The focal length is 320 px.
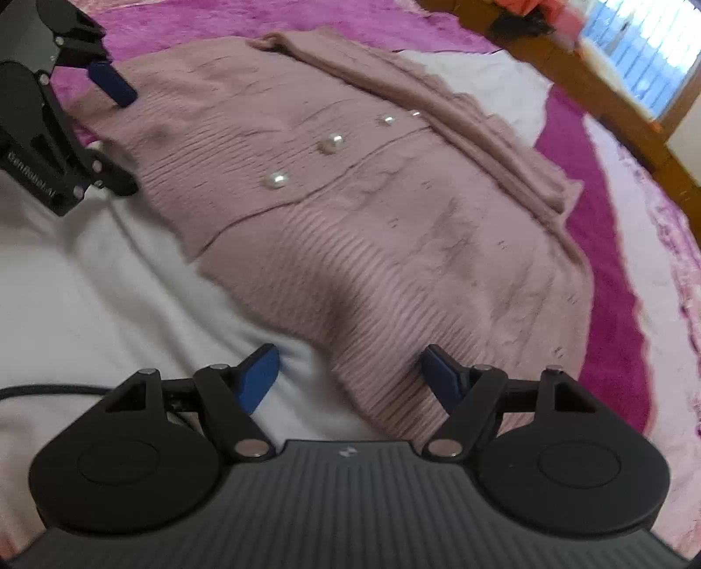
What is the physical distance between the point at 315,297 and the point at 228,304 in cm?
4.5

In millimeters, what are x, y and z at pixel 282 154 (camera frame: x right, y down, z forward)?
(-43, -77, 196)

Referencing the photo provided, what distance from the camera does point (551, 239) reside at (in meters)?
0.259

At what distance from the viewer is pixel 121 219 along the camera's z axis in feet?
0.533

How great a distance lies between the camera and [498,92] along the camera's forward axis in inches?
22.42

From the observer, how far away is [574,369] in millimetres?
163

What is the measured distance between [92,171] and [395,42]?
638mm

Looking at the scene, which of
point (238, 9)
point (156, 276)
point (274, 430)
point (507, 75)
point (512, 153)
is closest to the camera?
point (274, 430)

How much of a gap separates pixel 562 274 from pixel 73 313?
1.088ft

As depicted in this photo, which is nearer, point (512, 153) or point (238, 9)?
point (512, 153)

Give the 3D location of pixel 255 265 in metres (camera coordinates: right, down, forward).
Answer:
(-0.048, -0.005, 0.160)

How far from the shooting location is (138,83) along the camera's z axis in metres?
0.198

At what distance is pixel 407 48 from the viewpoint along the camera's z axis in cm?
53.0

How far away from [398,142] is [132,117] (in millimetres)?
214

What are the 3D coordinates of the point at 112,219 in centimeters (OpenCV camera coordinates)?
(-14.9, -3.5, 16.3)

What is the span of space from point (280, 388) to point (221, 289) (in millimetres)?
59

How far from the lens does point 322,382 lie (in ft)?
0.480

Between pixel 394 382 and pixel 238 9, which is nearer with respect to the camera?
pixel 394 382

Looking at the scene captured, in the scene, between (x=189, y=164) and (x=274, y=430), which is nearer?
(x=274, y=430)

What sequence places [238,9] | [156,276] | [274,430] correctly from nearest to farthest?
1. [274,430]
2. [156,276]
3. [238,9]

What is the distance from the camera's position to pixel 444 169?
0.825 feet

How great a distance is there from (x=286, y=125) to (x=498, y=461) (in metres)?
0.235

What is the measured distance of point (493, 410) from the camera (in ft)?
0.228
